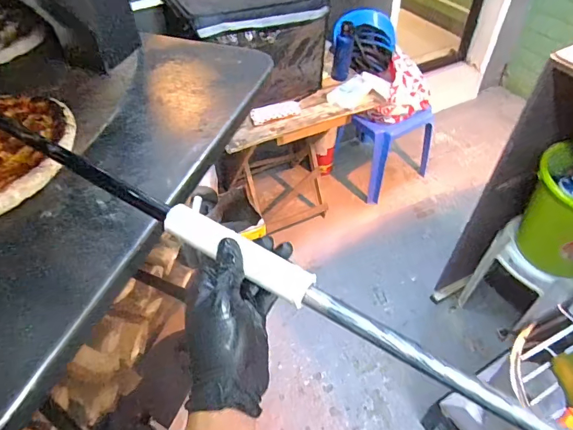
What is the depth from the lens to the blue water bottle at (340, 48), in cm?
164.5
